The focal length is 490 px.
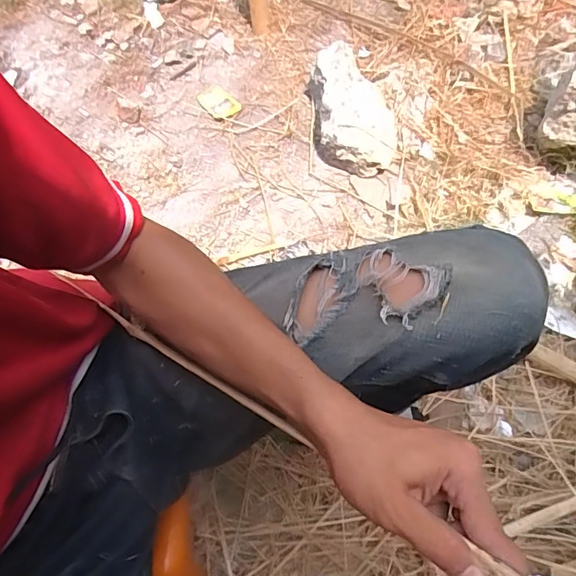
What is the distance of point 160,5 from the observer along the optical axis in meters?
1.282

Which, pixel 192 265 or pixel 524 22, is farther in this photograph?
pixel 524 22

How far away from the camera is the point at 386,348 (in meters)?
0.382

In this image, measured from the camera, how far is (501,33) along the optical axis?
1.193 meters

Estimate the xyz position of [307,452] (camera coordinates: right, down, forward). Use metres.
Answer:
(0.030, 0.257, 0.763)

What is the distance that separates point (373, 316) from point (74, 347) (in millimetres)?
264

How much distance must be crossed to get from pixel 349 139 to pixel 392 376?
0.717m

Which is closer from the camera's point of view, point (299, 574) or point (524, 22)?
point (299, 574)

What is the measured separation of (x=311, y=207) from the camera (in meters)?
1.042

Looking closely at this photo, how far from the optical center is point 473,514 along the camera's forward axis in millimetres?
288

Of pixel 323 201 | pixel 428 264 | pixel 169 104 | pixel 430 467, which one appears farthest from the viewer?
pixel 169 104

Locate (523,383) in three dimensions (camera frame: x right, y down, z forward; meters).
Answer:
(0.396, 0.161, 0.817)

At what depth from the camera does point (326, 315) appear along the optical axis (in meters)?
0.398

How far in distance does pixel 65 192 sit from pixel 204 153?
31.62 inches

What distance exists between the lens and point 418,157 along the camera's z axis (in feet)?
3.535

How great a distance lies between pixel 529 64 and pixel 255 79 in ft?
2.119

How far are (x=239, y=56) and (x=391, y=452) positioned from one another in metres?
1.146

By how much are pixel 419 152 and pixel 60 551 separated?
968mm

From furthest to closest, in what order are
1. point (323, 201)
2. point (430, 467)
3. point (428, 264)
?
1. point (323, 201)
2. point (428, 264)
3. point (430, 467)

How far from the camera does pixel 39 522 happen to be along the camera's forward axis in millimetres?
436

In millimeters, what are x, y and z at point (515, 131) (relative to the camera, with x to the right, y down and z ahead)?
(493, -337, 1063)

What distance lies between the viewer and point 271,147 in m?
1.110

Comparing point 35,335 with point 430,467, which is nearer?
point 430,467
